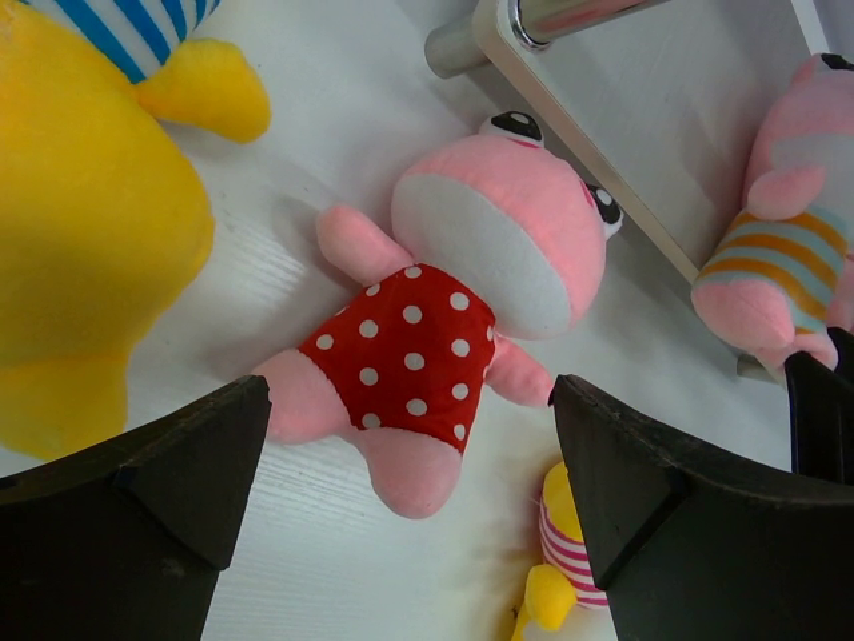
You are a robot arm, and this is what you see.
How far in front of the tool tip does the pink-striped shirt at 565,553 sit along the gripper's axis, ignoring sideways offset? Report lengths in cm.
1.6

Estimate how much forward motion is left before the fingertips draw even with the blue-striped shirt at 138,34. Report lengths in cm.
6.7

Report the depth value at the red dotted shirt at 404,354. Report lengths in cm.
21.5

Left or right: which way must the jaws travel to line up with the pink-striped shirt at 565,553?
right

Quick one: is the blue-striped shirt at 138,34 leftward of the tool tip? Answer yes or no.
Yes

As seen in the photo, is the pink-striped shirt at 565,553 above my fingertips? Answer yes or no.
No

